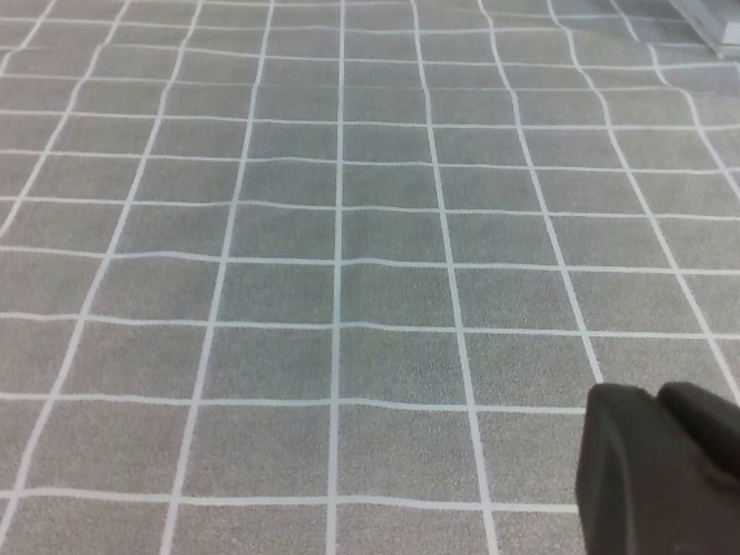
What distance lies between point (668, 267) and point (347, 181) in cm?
14.9

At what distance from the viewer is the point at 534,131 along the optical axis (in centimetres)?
41.1

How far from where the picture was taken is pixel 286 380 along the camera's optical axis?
284 mm

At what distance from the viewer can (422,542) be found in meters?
0.234

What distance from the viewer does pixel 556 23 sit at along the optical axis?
0.508 meters

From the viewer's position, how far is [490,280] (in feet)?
1.060

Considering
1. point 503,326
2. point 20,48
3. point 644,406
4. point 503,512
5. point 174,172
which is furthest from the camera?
point 20,48

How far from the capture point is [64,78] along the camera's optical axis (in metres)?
0.463

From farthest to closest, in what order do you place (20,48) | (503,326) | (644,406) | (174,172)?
(20,48)
(174,172)
(503,326)
(644,406)

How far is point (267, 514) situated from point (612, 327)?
0.146 meters

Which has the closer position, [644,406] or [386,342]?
[644,406]

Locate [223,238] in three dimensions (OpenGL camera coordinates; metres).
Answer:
(-0.065, 0.017, -0.349)

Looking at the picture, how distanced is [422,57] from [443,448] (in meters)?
0.289

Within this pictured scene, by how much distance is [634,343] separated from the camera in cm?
29.4

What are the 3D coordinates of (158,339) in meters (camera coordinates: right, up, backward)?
(-0.081, -0.024, -0.302)

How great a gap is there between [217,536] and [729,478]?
0.590 ft

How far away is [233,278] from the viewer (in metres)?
0.327

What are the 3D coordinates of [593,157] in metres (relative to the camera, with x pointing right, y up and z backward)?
(0.110, 0.060, -0.392)

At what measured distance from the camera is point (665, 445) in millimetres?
96

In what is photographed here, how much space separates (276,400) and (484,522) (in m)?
0.084

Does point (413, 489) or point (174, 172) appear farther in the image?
point (174, 172)

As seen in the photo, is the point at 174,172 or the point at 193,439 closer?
the point at 193,439

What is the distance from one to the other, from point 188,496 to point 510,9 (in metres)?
0.401
